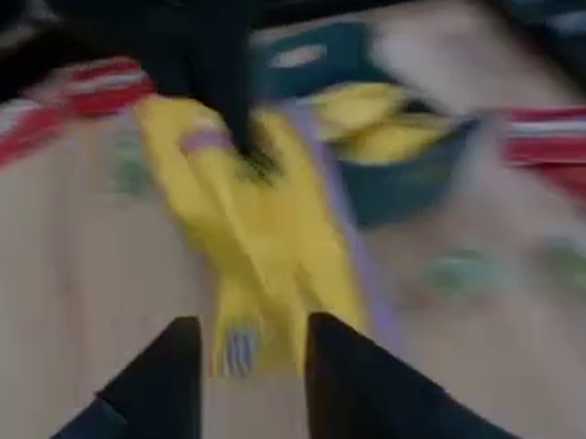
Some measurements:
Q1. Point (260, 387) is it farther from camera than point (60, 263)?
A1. No.

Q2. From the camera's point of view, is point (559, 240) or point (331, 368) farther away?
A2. Point (559, 240).

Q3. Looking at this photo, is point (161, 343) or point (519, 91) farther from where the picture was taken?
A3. Point (519, 91).

